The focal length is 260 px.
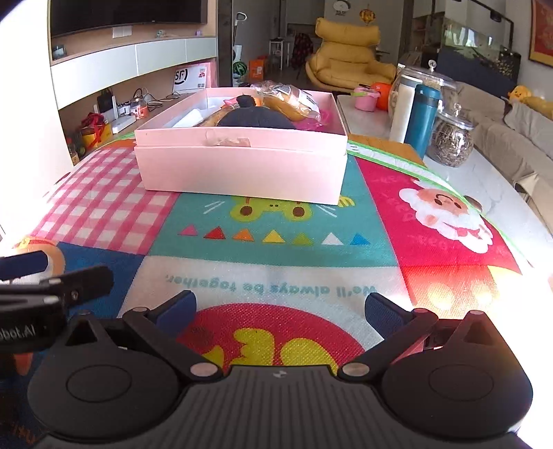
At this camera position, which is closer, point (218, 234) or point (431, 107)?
point (218, 234)

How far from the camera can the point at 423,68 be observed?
678mm

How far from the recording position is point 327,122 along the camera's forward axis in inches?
11.12

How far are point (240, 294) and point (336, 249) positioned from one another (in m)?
0.079

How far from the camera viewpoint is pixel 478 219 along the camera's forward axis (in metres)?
0.235

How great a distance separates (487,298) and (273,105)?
0.269 meters

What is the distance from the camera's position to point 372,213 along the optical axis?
8.94 inches

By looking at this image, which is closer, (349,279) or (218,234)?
(349,279)

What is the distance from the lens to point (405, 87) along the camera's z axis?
556 millimetres

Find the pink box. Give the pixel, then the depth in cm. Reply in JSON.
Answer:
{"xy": [242, 166], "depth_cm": 21.4}

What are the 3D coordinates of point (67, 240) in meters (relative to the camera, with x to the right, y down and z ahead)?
(-0.201, 0.008, 0.182)

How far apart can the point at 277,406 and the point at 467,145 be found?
794 millimetres

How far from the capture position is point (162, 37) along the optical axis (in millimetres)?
1210

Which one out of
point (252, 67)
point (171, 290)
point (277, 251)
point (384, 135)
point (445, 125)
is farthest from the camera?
point (252, 67)

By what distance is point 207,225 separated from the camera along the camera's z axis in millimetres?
206

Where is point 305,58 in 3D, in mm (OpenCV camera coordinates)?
(402, -2746, 3393)

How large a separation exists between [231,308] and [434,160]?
0.737 metres

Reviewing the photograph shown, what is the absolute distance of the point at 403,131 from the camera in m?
0.633
